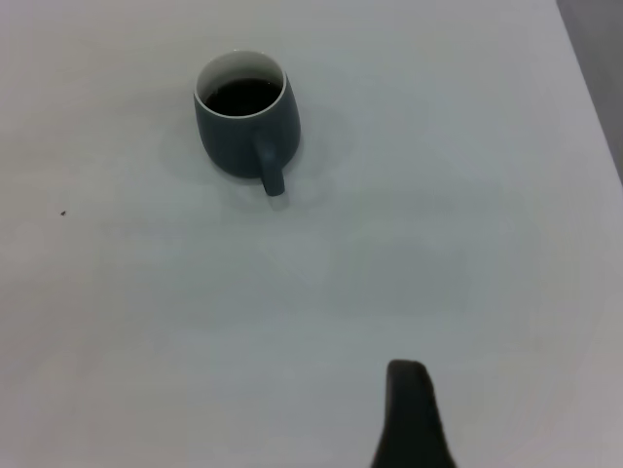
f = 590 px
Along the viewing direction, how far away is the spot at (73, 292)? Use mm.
518 mm
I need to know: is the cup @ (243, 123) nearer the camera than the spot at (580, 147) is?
Yes
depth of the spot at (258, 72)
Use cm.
56.8 cm
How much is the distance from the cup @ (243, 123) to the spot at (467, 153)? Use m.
0.231 m
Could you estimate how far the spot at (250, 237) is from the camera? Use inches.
21.5 in
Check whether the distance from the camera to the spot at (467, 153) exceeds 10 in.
Yes
